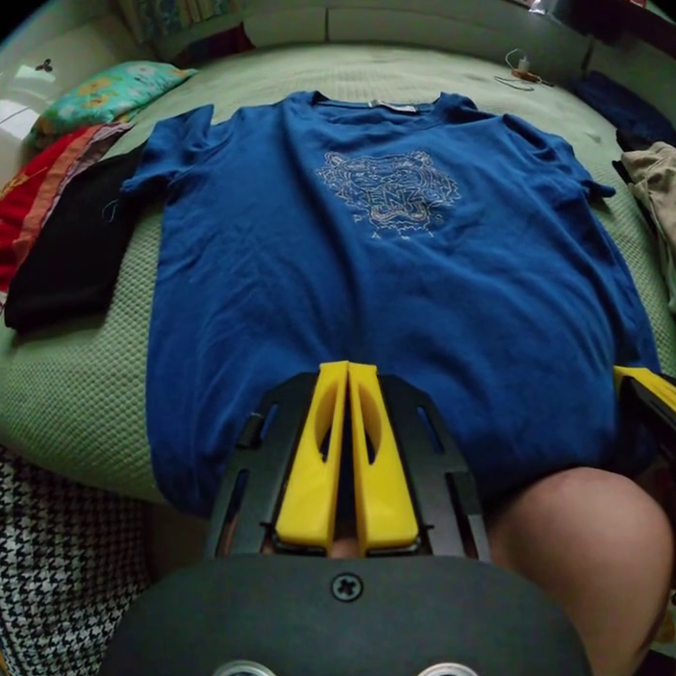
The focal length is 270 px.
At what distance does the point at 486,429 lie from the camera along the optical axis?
0.465 feet

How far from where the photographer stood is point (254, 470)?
0.234 ft

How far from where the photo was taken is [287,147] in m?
0.263

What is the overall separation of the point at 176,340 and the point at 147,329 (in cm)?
4.4

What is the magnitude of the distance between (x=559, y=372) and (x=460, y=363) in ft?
0.262

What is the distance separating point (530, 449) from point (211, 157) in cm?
40.1

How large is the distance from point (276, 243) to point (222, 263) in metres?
0.046

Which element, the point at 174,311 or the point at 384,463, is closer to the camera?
the point at 384,463

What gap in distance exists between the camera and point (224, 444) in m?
0.154

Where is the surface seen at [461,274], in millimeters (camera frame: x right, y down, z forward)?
(89, -49, 184)

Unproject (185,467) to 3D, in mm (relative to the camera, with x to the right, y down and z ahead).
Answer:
(-110, 87, 159)

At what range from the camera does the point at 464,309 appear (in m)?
0.173

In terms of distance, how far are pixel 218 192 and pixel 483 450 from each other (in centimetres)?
31.2

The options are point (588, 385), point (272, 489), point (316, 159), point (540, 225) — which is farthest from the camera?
point (316, 159)

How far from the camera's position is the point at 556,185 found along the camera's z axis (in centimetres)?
22.7

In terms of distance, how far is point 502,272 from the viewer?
0.184 m

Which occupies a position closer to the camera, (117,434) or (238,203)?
(117,434)

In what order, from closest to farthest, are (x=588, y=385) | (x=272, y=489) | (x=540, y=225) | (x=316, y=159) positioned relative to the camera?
(x=272, y=489) < (x=588, y=385) < (x=540, y=225) < (x=316, y=159)

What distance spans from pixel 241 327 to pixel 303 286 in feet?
0.168

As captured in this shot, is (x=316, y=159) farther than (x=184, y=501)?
Yes

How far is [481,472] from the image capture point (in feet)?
0.458

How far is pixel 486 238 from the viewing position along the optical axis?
0.200 metres

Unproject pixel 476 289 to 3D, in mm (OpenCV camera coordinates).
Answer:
(98, -37, 178)
